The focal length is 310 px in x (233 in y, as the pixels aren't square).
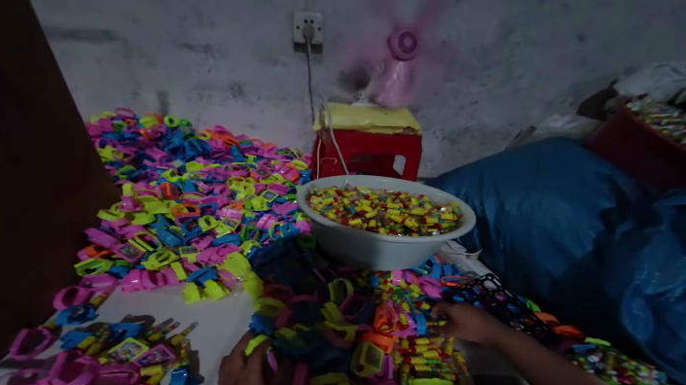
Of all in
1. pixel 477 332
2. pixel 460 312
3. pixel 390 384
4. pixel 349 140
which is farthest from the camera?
pixel 349 140

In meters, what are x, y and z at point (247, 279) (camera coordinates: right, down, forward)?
(-0.182, 0.217, 0.545)

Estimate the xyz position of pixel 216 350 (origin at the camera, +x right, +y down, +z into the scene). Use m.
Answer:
(-0.196, 0.317, 0.401)

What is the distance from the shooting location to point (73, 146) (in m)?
0.638

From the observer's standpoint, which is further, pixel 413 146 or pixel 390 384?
pixel 413 146

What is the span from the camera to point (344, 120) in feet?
2.778

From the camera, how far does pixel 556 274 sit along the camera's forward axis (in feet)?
1.736

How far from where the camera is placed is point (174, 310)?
48.4 centimetres

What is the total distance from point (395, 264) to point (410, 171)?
44.3 cm

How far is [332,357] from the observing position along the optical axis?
1.226 ft

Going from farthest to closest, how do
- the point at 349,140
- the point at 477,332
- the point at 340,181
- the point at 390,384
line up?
1. the point at 349,140
2. the point at 340,181
3. the point at 477,332
4. the point at 390,384

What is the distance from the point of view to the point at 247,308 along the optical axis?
1.638 feet

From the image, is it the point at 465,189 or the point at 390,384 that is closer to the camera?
the point at 390,384

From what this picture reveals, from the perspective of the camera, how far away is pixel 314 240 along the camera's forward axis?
0.629 meters

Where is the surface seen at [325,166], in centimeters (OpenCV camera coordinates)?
(-4.9, -8.7, 89.3)

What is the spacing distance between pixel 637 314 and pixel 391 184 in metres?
0.525

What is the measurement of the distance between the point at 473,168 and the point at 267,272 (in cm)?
64.2

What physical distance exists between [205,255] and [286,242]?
0.529 feet

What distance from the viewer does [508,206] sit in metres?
0.664

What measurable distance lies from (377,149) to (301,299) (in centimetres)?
58.0

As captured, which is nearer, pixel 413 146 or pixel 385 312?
pixel 385 312

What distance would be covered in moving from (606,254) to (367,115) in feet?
2.134

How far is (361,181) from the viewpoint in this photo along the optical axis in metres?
0.757
